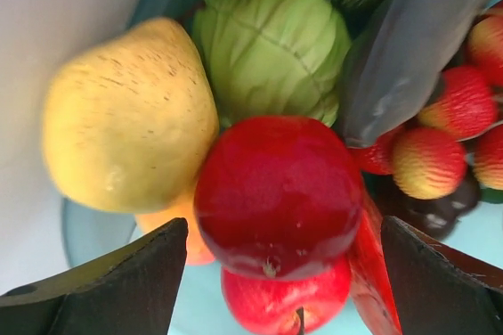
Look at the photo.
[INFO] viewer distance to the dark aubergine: 0.153 meters
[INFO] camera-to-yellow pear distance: 0.119 meters
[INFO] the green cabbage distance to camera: 0.159 meters
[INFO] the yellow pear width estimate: 0.070 meters
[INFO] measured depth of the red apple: 0.187 meters
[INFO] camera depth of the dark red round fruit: 0.125 meters
